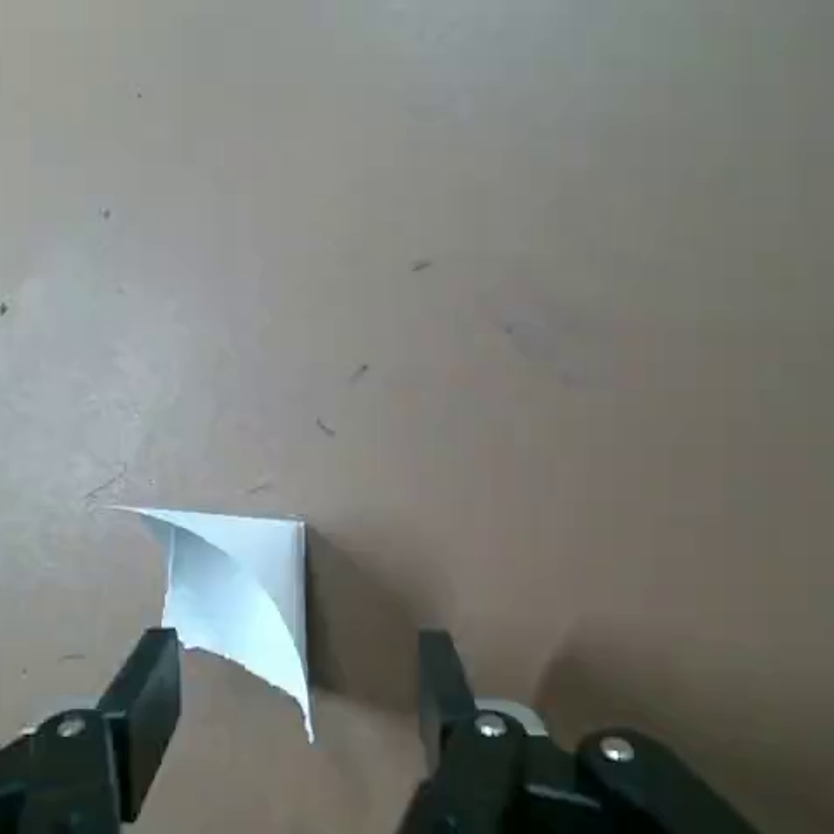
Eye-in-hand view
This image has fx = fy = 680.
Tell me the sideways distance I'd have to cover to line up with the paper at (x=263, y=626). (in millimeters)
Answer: 12 left
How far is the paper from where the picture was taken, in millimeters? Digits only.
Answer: 187
